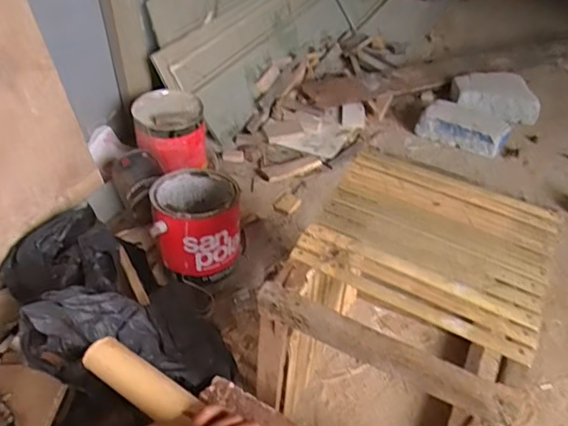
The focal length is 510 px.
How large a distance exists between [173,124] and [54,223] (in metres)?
0.314

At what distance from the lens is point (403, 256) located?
1.879 ft

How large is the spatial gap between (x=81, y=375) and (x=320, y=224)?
397mm

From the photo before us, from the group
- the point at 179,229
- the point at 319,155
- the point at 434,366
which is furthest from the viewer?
the point at 319,155

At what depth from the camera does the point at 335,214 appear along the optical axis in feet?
2.020

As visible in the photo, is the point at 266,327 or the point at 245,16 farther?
the point at 245,16

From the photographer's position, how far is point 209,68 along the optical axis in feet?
4.245

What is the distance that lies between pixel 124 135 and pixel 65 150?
233 millimetres

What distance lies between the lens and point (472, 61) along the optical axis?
63.67 inches

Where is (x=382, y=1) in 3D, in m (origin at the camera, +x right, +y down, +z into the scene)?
(0.392, -0.841, 2.010)

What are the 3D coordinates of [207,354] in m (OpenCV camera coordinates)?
(-0.115, 0.214, 0.764)

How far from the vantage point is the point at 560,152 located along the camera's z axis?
1.277 meters

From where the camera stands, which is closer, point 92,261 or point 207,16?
point 92,261

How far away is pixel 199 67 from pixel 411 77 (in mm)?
632

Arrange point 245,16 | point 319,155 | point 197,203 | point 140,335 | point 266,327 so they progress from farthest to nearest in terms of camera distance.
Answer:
point 245,16 → point 319,155 → point 197,203 → point 140,335 → point 266,327

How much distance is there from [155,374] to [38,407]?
286 mm

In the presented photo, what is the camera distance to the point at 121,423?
760 millimetres

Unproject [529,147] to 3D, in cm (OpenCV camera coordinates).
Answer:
(63.2, -16.8, 129.9)

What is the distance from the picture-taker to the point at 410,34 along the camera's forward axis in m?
1.986

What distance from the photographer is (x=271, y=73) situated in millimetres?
1432

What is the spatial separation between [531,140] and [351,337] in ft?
3.454

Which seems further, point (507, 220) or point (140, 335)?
point (140, 335)

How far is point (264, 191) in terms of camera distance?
1.133 meters
